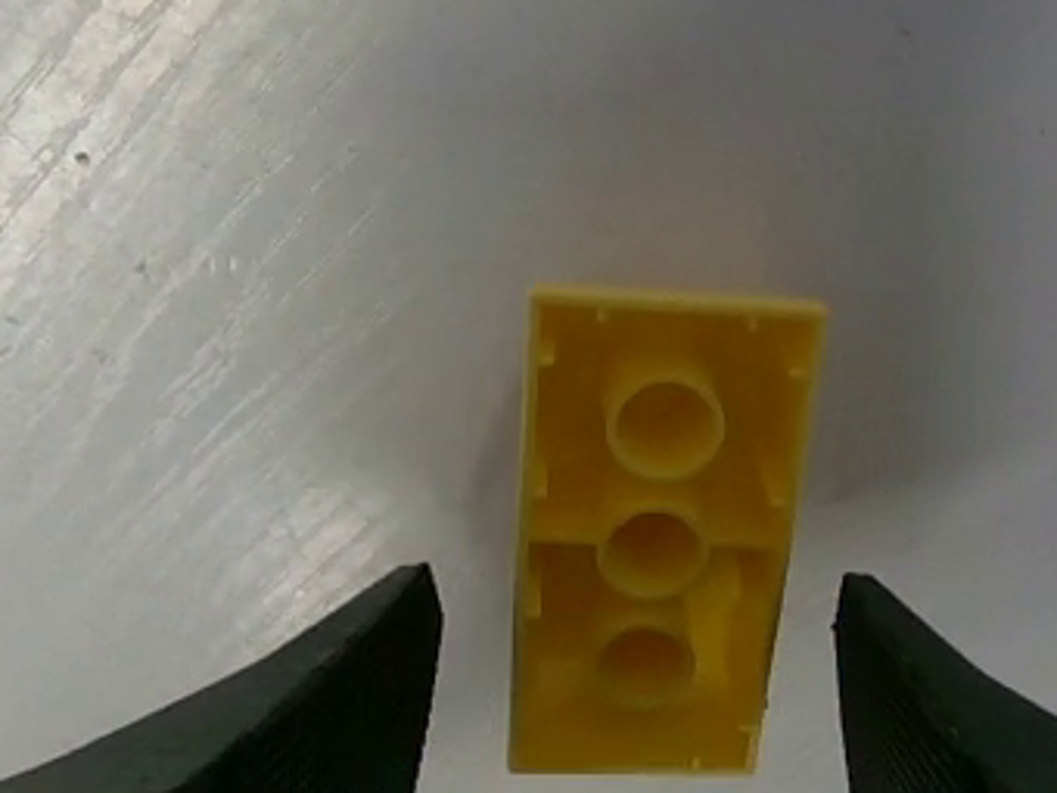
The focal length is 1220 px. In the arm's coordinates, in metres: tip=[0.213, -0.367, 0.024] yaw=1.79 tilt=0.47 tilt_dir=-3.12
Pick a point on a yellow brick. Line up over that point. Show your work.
Yellow brick: at (666, 399)
Going straight down, the gripper lands at: (631, 590)
Gap right in the image ~ 0.003 m
Gap up in the image ~ 0.029 m
Image right, in the arm's axes = (cos(yaw), sin(yaw)) = (cos(1.79), sin(1.79)) = (-0.217, 0.976)
Image up, in the arm's axes = (-sin(yaw), cos(yaw)) = (-0.976, -0.217)
Move = gap right * image right + gap up * image up = 0.003 * (-0.217, 0.976) + 0.029 * (-0.976, -0.217) = (-0.029, -0.003) m
Goal = tip + move = (0.213, -0.367) + (-0.029, -0.003) = (0.184, -0.370) m
Distance to move = sqrt((-0.029)**2 + (-0.003)**2) = 0.029 m
Lined up to begin with (within 0.02 m)? 0.029 >= 0.02, so no
